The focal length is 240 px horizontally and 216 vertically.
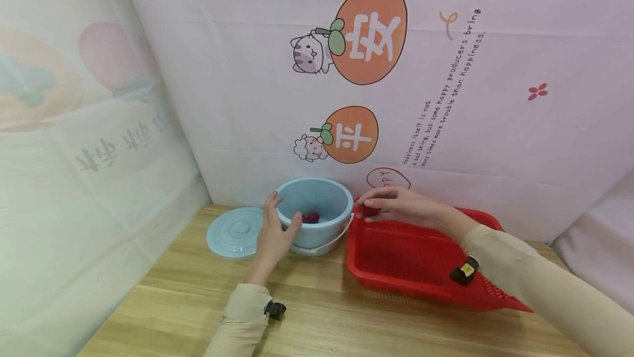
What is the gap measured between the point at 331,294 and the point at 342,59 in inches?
21.21

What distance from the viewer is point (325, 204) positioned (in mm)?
668

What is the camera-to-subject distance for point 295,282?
0.544 meters

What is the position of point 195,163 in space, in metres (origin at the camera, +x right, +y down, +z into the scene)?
(-0.336, -0.046, 0.682)

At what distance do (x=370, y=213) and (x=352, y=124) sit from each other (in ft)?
0.714

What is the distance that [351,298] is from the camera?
0.514m

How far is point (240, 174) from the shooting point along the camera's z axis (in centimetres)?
67.1

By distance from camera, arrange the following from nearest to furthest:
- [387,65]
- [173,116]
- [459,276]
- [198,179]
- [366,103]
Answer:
[459,276], [387,65], [366,103], [173,116], [198,179]

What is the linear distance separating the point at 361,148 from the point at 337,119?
9.6 centimetres

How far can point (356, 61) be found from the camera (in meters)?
0.434

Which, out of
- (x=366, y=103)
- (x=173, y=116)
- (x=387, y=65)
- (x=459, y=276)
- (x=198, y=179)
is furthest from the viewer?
(x=198, y=179)

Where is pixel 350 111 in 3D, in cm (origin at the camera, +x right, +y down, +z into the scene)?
(8.4, -15.8, 50.2)

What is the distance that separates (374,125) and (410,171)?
164 mm

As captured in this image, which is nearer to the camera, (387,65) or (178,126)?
(387,65)

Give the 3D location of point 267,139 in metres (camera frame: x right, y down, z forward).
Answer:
(-0.107, -0.105, 0.576)

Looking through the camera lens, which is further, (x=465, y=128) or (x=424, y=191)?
(x=424, y=191)

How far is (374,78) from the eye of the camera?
0.444m

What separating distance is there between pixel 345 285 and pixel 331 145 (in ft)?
1.184

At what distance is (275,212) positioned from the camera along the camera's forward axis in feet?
1.672

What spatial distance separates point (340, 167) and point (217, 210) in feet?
1.432

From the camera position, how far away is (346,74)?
0.450 metres

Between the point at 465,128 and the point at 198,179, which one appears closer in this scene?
the point at 465,128

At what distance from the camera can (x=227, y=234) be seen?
0.654m
